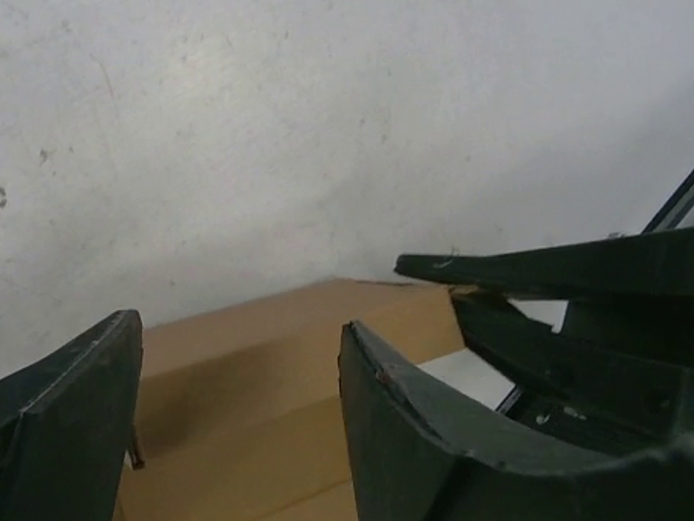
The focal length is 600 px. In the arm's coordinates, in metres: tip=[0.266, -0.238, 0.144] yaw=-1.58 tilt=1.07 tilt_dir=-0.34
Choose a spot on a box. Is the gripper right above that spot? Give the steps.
Box: at (242, 486)
Where the gripper would land: (96, 322)
Gap right in the picture ≈ 0.062 m
Gap up in the picture ≈ -0.072 m
Picture right, in the arm's axes = (cos(yaw), sin(yaw)) = (cos(-1.58), sin(-1.58)) = (-0.009, -1.000)
Picture up, in the arm's axes = (-sin(yaw), cos(yaw)) = (1.000, -0.009)
Move = gap right * picture right + gap up * picture up = 0.062 * (-0.009, -1.000) + (-0.072) * (1.000, -0.009) = (-0.073, -0.061) m
New position = tip + move = (0.266, -0.238) + (-0.073, -0.061) = (0.193, -0.299) m
Distance to move = sqrt((-0.073)^2 + (-0.061)^2) = 0.095 m
Lined up (within 0.02 m)? 0.095 >= 0.02, so no
